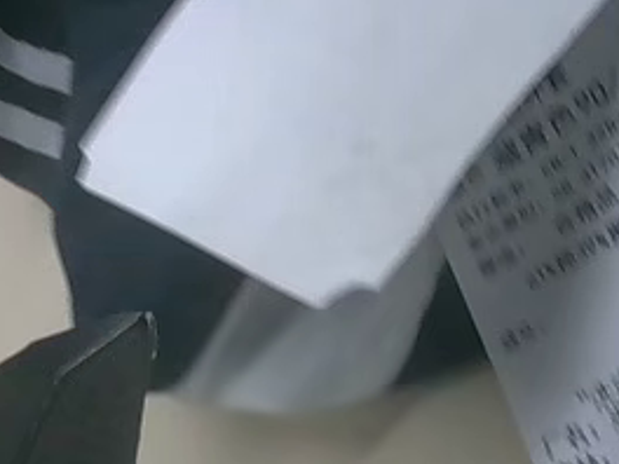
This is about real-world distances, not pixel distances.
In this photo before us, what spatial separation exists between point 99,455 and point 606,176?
89 millimetres

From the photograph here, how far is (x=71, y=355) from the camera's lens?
0.267ft

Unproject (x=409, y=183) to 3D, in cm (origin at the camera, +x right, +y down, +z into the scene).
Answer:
(1.4, -0.6, 12.6)

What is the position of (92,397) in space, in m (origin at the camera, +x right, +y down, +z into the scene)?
(-0.019, 0.014, 0.081)

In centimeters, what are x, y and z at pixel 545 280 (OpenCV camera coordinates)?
(3.7, 0.8, 14.4)

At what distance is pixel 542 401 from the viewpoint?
5.67 inches

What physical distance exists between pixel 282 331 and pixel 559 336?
1.87 inches

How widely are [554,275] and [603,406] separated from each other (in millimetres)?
21

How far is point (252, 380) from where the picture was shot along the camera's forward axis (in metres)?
0.165

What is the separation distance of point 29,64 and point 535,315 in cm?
15.1

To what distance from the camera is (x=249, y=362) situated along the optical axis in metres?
0.164

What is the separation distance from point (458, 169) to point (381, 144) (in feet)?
0.045

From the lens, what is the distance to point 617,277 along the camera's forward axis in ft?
0.450

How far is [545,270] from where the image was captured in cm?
14.4

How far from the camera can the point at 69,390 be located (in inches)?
2.98

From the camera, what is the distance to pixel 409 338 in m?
0.161

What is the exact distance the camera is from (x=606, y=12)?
138 millimetres
